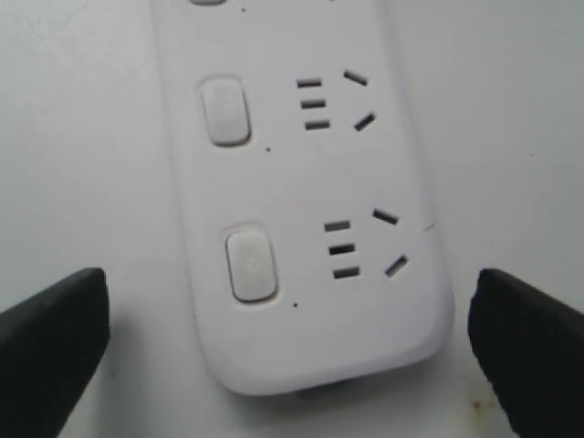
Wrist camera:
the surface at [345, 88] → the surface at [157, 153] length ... 2.5 inches
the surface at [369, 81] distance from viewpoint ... 5.2 inches
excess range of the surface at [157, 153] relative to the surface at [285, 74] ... 0.8 inches
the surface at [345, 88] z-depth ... 5.1 inches
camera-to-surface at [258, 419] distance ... 5.4 inches
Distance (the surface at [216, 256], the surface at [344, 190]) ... 1.5 inches
